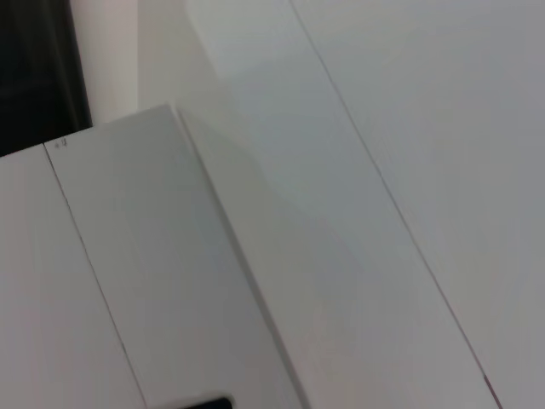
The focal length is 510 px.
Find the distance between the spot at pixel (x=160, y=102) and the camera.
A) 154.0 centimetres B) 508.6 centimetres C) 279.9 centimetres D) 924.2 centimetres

A) 154.0 centimetres

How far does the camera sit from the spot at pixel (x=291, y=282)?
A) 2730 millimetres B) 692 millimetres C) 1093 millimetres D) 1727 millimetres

C) 1093 millimetres

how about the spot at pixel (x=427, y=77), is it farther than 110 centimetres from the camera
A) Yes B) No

B) No

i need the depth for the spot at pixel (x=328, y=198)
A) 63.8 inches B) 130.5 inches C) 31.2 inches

C) 31.2 inches

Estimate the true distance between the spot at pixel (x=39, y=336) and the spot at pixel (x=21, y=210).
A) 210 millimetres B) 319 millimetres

B) 319 millimetres

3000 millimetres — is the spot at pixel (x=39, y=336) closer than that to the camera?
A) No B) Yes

B) Yes

